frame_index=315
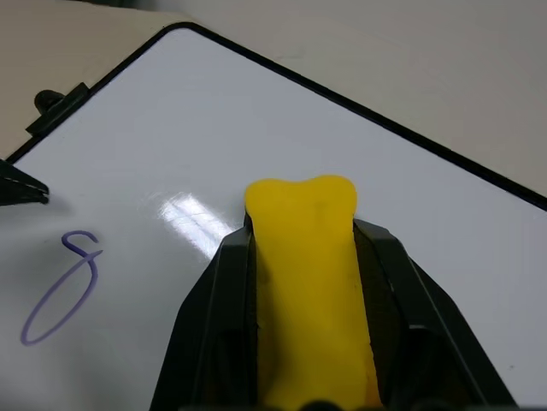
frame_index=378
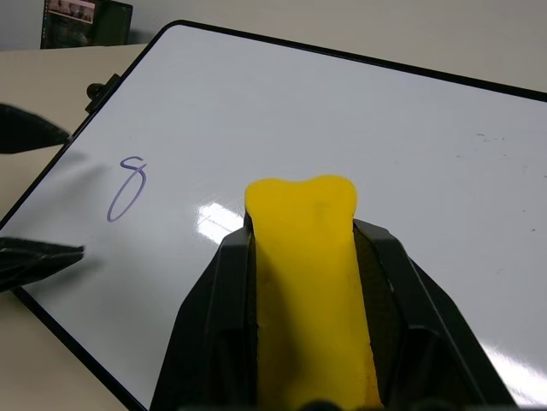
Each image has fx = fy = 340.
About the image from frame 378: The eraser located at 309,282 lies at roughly 87 mm from the camera.
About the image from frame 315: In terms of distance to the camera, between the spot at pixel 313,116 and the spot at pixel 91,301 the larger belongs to the spot at pixel 313,116.
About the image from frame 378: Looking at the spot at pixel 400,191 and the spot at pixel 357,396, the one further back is the spot at pixel 400,191.
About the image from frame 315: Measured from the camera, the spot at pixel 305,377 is 79 mm away.
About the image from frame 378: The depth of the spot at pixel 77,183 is 198 mm.
